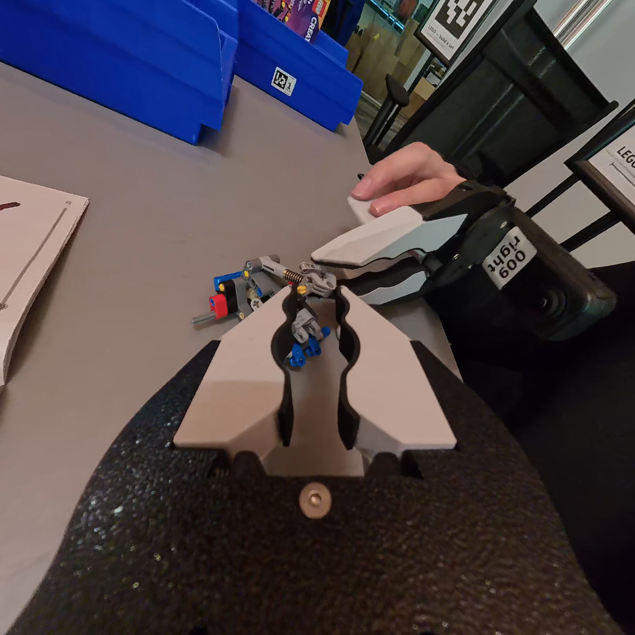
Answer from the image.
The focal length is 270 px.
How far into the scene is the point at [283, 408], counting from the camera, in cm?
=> 7.2 centimeters
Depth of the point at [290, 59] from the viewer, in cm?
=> 47.4 centimeters
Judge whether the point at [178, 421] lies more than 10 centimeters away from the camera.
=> no
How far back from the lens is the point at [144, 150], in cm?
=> 23.7 centimeters
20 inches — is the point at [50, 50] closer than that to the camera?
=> yes
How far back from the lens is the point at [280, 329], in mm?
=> 101 millimeters
